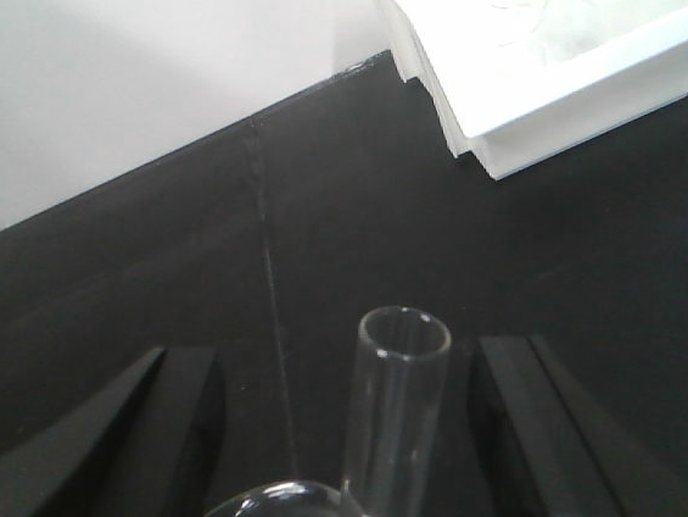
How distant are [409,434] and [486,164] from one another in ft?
0.912

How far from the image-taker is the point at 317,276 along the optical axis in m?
0.401

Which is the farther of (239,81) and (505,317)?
(239,81)

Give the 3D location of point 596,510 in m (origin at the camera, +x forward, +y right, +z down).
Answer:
(0.072, 0.029, 0.029)

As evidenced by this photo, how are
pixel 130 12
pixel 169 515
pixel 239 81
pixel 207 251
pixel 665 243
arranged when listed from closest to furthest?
pixel 169 515 → pixel 665 243 → pixel 207 251 → pixel 130 12 → pixel 239 81

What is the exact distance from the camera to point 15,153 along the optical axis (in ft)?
1.943

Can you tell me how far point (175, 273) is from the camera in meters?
0.475

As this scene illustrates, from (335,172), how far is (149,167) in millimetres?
242

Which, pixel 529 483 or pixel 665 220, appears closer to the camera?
pixel 529 483

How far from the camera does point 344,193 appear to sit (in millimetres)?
458

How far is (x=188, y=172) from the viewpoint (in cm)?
60.0

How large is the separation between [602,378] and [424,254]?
133 mm

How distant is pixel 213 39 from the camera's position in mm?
556

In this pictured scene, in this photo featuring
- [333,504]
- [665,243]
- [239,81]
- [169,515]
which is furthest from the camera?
[239,81]

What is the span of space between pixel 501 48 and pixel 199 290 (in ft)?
0.992

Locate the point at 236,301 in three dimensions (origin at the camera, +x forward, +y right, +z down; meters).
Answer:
(0.418, -0.074, 0.030)

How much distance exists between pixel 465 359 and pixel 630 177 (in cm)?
14.9

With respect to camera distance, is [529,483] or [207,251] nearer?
[529,483]

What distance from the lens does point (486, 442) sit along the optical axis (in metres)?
0.100

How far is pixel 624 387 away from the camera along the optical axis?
263 millimetres

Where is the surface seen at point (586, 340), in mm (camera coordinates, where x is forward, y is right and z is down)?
(285, 114, 39)

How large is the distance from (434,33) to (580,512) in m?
0.311

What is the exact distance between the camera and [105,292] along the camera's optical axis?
50.0 cm
